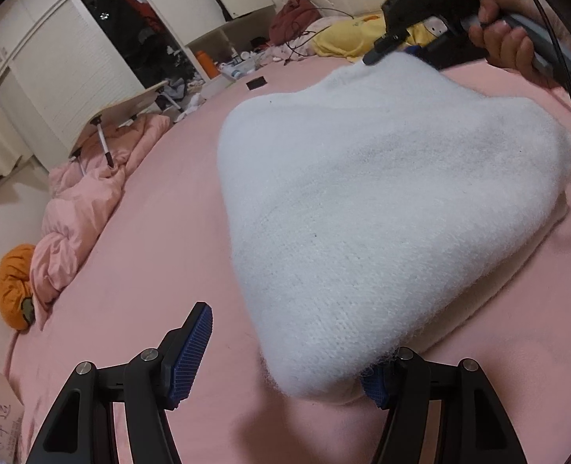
Operator: I want to know how far the point at (x=325, y=437) is from the camera.
Robot: Around 8.6 cm
Operator: What's the distance to the point at (x=102, y=109) from the camera position?
Robot: Around 65.2 cm
Operator: From this vantage point, how far off is the point at (x=158, y=299)?
Robot: Around 21.0 cm
Operator: The point at (x=192, y=278) — depth?
Robot: Around 20.6 cm
